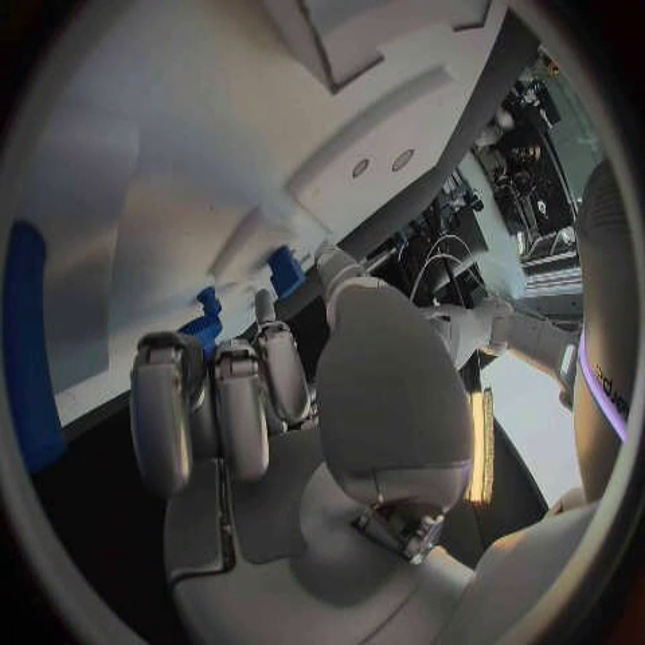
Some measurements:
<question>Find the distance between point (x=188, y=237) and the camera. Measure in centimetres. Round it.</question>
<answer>The distance between the lens and point (x=188, y=237) is 7cm.</answer>
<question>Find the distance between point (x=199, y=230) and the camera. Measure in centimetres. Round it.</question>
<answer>The distance between the lens and point (x=199, y=230) is 7cm.</answer>
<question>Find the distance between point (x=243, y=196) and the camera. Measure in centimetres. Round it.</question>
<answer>The distance between the lens and point (x=243, y=196) is 7cm.</answer>
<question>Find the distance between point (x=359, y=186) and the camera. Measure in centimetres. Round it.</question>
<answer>The distance between the lens and point (x=359, y=186) is 12cm.</answer>
